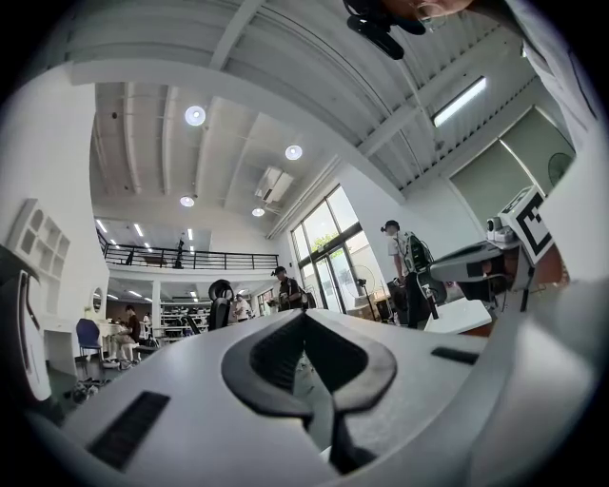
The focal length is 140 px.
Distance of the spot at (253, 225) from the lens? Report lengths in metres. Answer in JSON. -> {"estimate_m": 7.320}
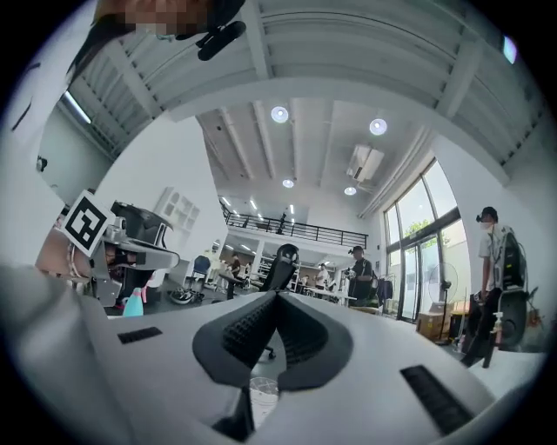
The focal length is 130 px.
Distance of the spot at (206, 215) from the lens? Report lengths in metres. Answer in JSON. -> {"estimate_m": 3.582}
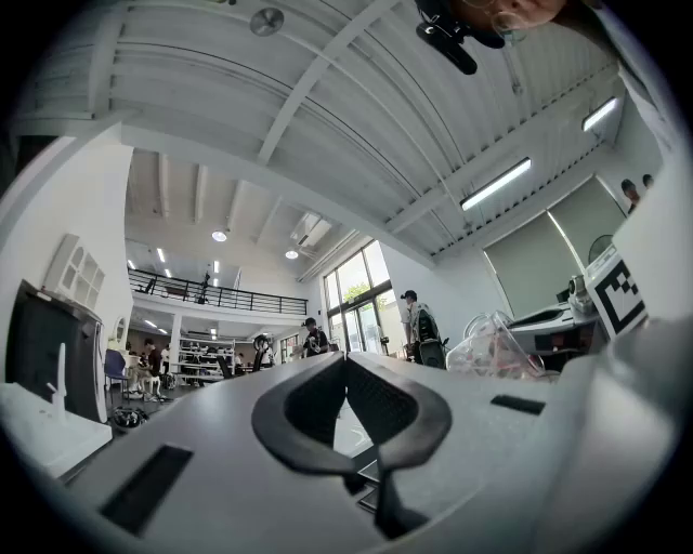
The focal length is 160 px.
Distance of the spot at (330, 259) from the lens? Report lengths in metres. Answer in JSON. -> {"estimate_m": 7.074}
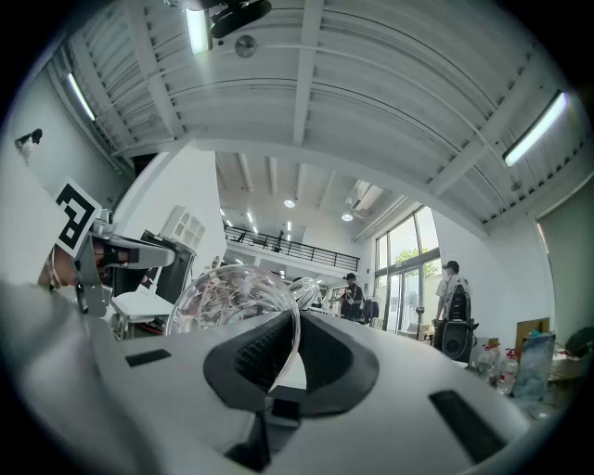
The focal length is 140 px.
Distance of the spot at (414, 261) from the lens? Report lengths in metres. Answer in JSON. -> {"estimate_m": 3.907}
